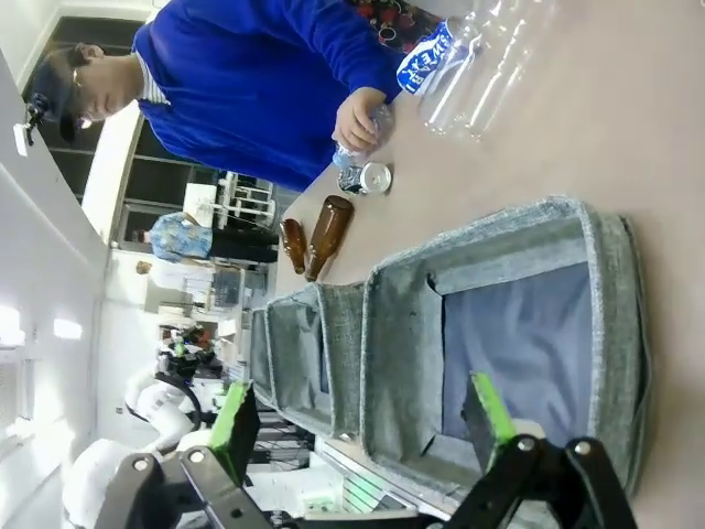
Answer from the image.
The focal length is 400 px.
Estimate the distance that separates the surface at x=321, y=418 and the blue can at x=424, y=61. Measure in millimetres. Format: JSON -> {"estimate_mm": 584}
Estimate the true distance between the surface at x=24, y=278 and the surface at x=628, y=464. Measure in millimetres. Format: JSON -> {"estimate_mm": 3861}
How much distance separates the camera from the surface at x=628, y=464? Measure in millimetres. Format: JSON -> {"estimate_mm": 197}
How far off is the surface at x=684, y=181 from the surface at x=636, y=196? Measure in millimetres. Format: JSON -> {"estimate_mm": 45}
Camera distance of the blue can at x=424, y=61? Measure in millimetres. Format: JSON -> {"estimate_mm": 463}
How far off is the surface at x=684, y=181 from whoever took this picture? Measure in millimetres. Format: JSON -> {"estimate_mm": 204}
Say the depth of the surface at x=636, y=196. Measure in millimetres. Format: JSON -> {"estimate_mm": 244}
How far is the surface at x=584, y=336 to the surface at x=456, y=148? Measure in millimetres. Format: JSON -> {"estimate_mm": 281}
